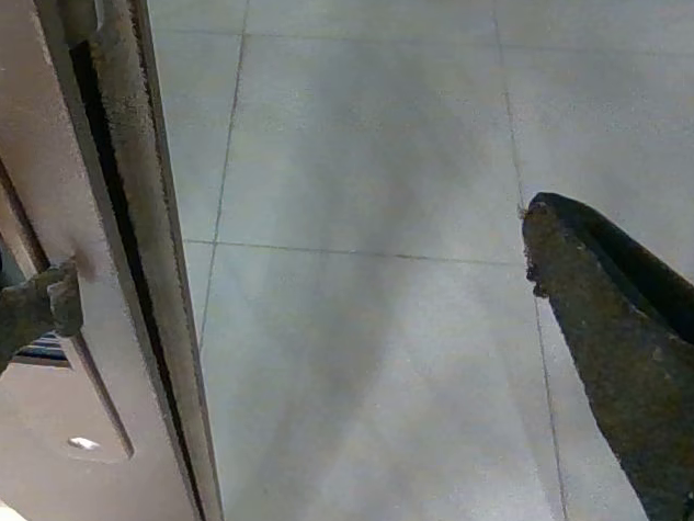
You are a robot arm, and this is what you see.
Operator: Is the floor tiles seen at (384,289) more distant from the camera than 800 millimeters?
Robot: Yes
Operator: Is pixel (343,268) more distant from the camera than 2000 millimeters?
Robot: No
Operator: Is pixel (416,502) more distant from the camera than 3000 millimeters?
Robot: No
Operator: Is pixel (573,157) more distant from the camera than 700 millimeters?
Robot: Yes
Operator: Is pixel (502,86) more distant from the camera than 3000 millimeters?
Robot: No
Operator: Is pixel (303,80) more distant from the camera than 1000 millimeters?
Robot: Yes
